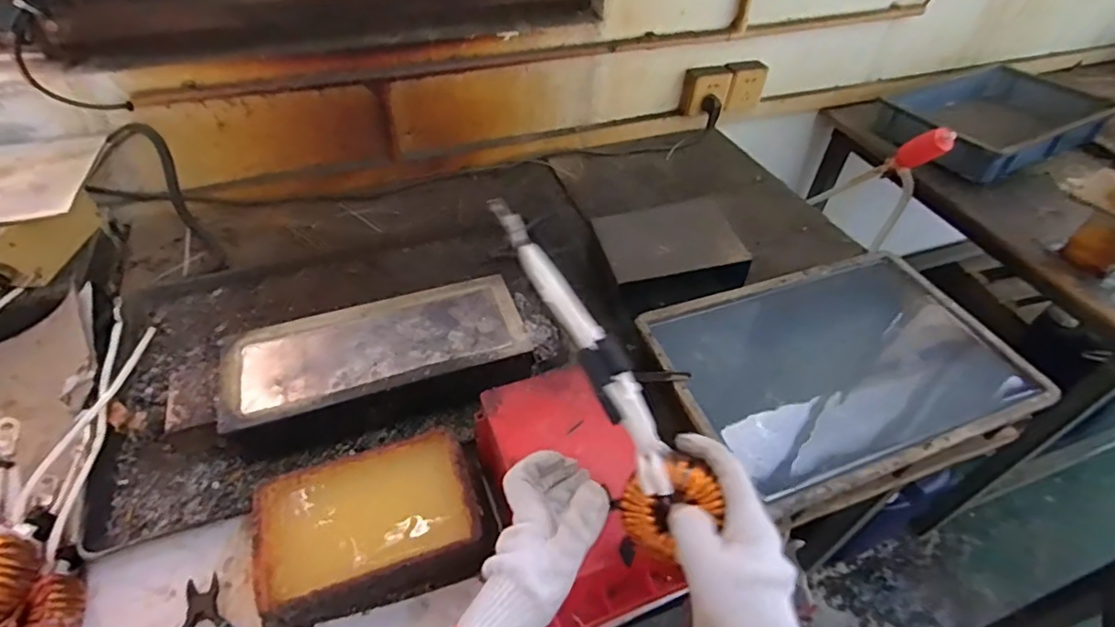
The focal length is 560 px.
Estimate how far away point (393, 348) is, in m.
0.634
